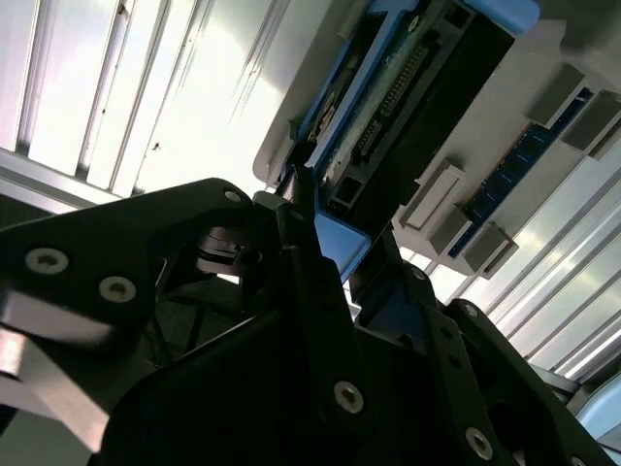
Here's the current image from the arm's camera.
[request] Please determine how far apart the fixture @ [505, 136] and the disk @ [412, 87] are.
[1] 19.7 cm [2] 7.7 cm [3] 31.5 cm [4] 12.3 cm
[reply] [1] 19.7 cm
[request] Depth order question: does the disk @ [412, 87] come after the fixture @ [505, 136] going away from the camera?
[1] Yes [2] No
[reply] [2] No
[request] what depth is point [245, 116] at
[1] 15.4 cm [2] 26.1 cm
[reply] [2] 26.1 cm
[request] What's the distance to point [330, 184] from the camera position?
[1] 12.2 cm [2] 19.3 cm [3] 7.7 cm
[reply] [1] 12.2 cm
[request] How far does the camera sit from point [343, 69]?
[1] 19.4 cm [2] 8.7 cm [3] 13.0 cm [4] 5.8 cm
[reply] [1] 19.4 cm
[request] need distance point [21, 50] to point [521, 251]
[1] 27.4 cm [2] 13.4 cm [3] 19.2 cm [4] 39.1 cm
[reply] [4] 39.1 cm
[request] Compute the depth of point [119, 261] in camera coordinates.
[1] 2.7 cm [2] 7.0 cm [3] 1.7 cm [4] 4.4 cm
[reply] [2] 7.0 cm
